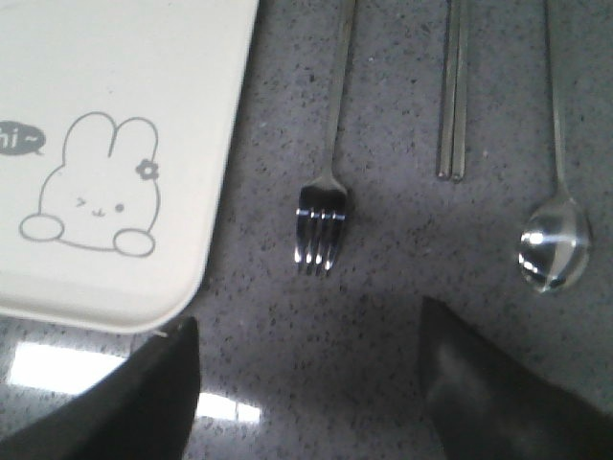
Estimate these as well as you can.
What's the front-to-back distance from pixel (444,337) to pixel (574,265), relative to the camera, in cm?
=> Pixel (574,265) sits 14.4cm further back.
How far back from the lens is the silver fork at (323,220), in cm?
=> Around 23.8cm.
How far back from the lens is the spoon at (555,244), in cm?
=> I'd estimate 24.4cm.
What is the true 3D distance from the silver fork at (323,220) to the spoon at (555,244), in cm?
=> 12.0cm or so.
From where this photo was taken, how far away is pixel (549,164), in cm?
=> It's roughly 25.5cm from the lens.
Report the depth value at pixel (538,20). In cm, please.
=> It's roughly 27.3cm from the lens.
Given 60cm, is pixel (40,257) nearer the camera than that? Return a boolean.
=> true
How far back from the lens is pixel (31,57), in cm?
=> Close to 25.6cm.
